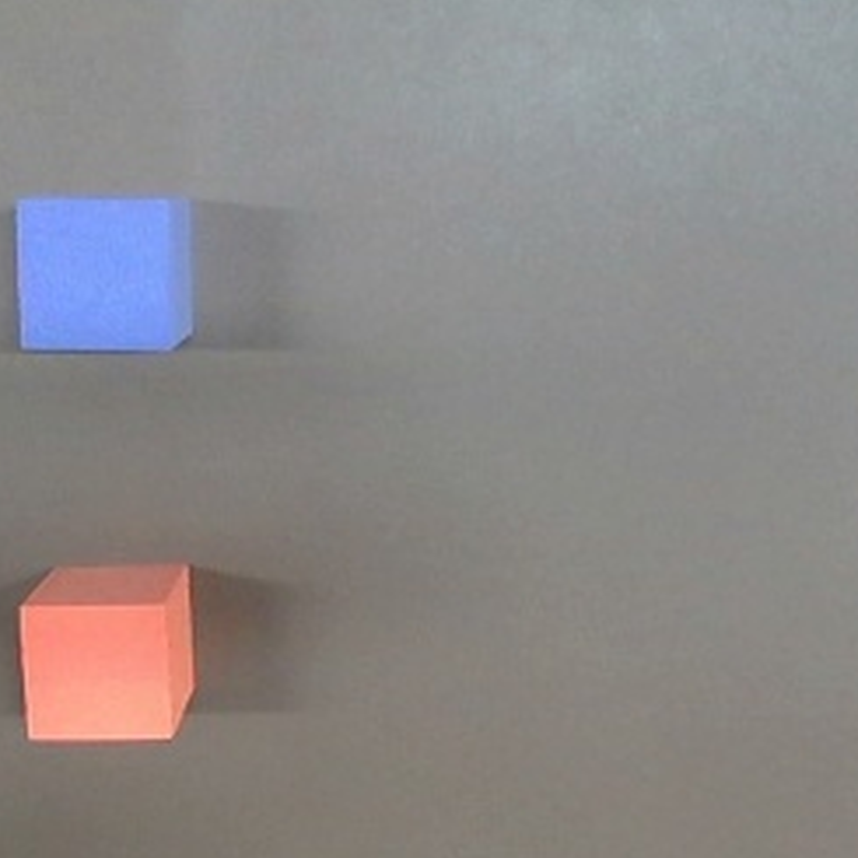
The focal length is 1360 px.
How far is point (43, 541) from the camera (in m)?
0.619
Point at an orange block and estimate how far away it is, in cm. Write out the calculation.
Pixel: (106, 635)
Edge pixels: (103, 570), (111, 741)
Size in the image = sqrt((111 - 103)**2 + (741 - 570)**2) = 171 px
Actual size ~ 7.4 cm
Distance from the camera = focal length * actual size / size in the image = 1360 * 7.4 / 171 = 58.9 cm
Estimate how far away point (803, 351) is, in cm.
60.0
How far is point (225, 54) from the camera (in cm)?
57.6
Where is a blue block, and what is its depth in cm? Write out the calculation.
Pixel: (106, 274)
Edge pixels: (19, 274), (190, 274)
Size in the image = 190 - 19 = 171 px
Actual size ~ 6.7 cm
Distance from the camera = focal length * actual size / size in the image = 1360 * 6.7 / 171 = 53.3 cm
